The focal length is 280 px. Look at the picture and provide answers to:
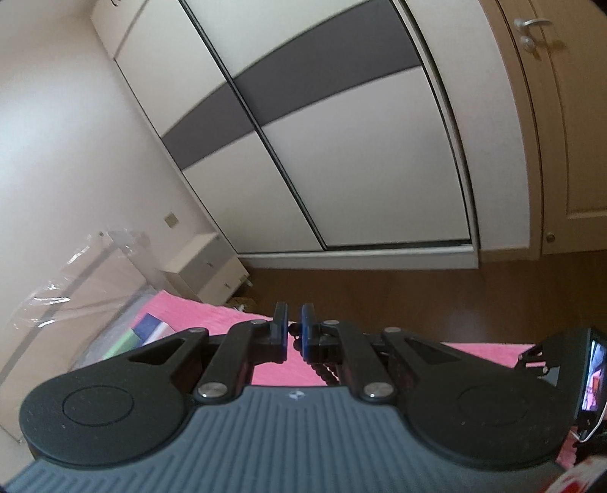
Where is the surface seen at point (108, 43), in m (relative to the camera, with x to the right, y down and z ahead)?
(-1.441, -1.489, 1.388)

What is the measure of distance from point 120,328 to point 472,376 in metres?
1.846

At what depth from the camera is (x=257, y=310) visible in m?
1.777

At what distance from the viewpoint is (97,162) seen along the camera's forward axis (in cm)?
148.4

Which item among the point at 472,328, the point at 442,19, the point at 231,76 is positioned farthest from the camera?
the point at 231,76

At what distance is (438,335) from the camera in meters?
1.035

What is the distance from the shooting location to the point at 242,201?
179.7cm

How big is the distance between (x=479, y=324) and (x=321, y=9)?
1.413m

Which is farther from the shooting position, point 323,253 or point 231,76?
point 323,253

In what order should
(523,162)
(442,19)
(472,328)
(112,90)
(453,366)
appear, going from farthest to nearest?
(112,90), (472,328), (523,162), (442,19), (453,366)

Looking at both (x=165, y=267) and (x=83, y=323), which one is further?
(x=165, y=267)

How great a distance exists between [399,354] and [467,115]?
1.088m

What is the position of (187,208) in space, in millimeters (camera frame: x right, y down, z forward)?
(-833, -226, 2016)

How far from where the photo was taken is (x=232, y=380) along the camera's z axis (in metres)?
0.062

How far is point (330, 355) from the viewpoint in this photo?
3.71 inches

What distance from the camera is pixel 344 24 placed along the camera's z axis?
82.7 cm

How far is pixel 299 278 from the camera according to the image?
6.032 feet

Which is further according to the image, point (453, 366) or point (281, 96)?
point (281, 96)

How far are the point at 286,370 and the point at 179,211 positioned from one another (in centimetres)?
168.7

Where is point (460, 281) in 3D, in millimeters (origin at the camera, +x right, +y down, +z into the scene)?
(782, 206, 1181)

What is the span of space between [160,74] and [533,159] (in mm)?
2010

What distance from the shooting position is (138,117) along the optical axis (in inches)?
66.92

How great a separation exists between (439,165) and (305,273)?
1109 millimetres
